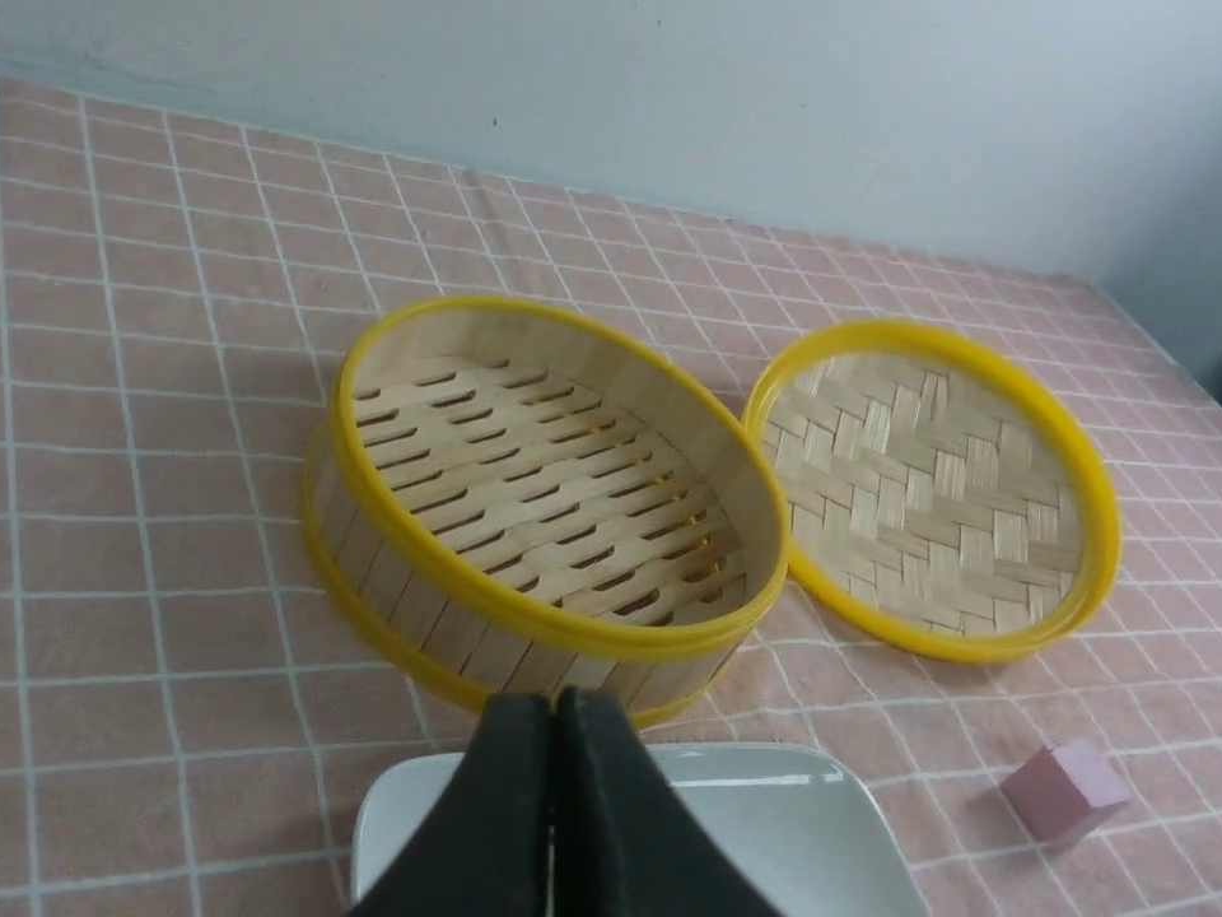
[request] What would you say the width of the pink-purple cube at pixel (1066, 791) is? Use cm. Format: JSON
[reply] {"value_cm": 4.9}
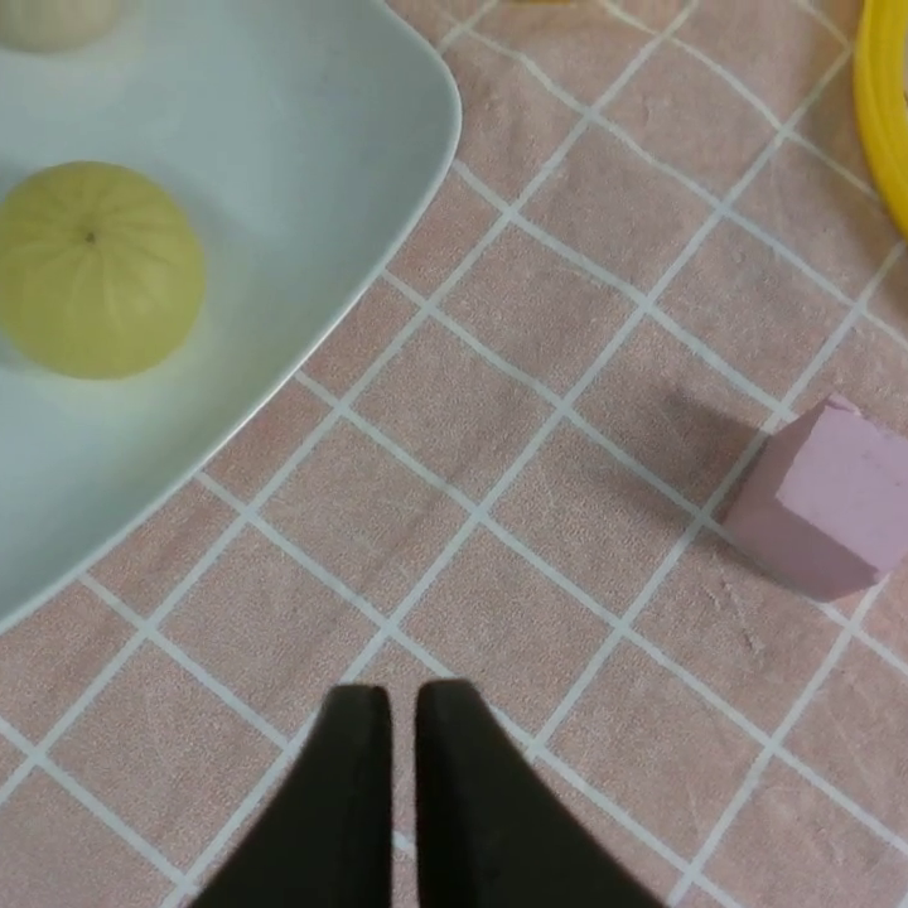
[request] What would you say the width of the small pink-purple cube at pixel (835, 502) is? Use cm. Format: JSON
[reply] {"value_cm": 4.2}
